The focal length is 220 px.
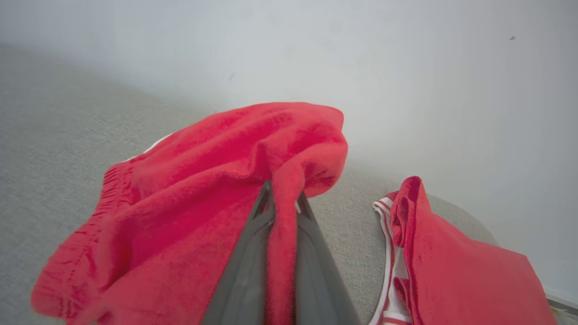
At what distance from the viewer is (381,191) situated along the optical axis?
262mm

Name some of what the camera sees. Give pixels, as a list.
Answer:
- red cloth (189, 203)

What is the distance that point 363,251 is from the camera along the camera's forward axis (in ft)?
0.642

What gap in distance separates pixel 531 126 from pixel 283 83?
1.381ft

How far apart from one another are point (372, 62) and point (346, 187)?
0.741 feet

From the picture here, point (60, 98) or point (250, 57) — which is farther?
point (250, 57)

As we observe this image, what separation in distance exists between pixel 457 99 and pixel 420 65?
0.277 ft

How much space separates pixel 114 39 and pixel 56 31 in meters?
0.155

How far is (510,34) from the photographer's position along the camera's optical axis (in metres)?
0.283

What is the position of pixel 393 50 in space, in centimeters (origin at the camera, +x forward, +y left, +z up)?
(33.1, -15.5, 19.5)

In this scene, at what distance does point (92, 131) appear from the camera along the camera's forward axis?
21.8 cm

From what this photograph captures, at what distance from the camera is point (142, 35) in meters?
0.403

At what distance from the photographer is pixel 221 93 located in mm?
441

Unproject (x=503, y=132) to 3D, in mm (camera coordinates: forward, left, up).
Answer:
(364, -361, 80)

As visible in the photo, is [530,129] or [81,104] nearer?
[81,104]

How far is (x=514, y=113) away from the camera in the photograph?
1.123ft

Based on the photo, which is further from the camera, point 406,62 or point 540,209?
point 540,209

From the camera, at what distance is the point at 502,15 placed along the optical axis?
27.3 cm
